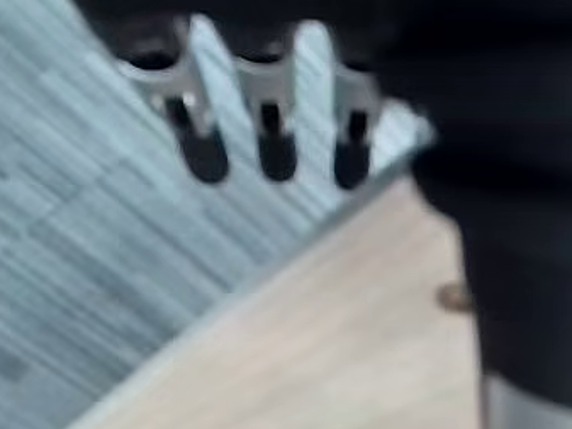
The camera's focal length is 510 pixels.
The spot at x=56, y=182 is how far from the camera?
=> 83.0 centimetres
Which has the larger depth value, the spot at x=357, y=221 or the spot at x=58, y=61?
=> the spot at x=58, y=61
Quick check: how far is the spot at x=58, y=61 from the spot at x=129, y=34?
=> 96.4 centimetres
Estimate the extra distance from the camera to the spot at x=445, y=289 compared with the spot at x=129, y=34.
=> 3.4 centimetres
